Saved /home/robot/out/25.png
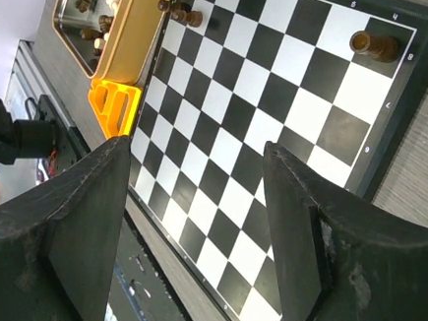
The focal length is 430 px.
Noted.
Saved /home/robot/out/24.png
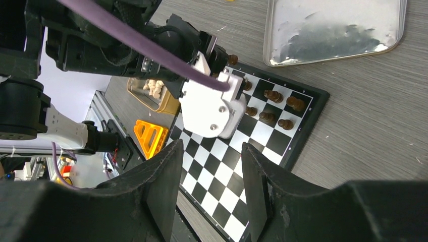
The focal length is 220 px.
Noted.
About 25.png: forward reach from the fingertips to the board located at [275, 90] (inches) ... 5
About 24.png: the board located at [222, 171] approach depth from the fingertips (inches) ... 4
